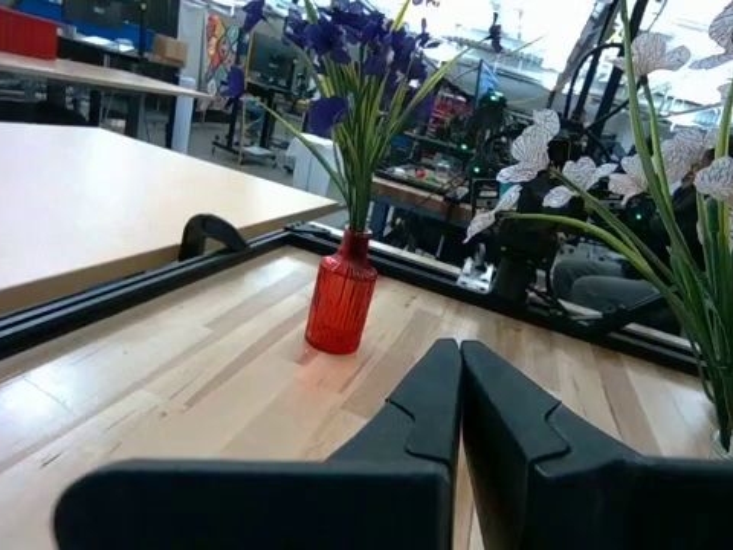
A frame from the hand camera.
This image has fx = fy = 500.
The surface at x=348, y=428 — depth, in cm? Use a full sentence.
The surface at x=348, y=428 appears at a camera distance of 40.5 cm.
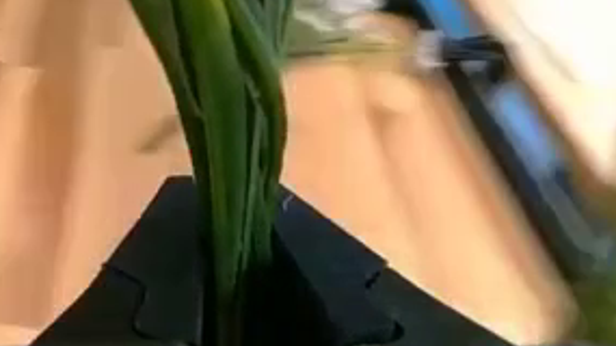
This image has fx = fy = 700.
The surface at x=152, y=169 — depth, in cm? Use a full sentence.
The surface at x=152, y=169 appears at a camera distance of 46.0 cm.
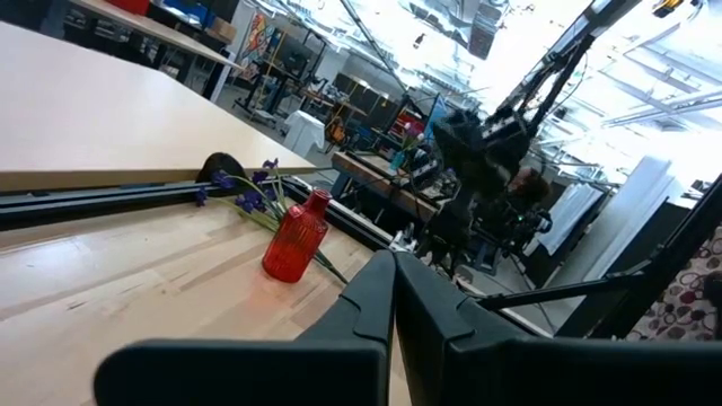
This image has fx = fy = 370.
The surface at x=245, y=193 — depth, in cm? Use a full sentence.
The surface at x=245, y=193 appears at a camera distance of 68.6 cm.
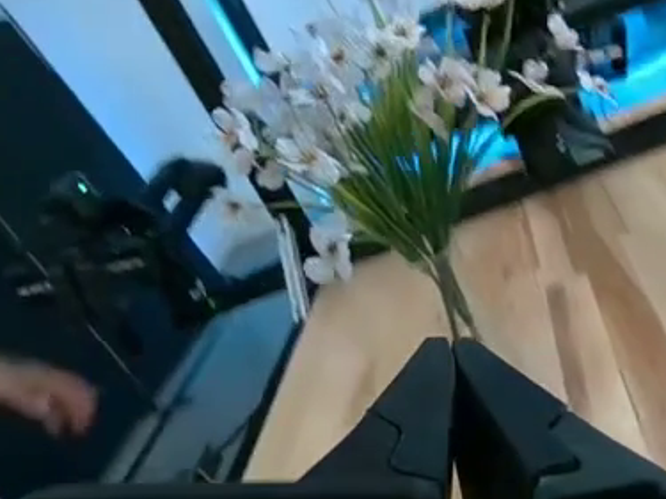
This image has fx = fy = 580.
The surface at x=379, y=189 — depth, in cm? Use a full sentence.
The surface at x=379, y=189 appears at a camera distance of 38.2 cm.
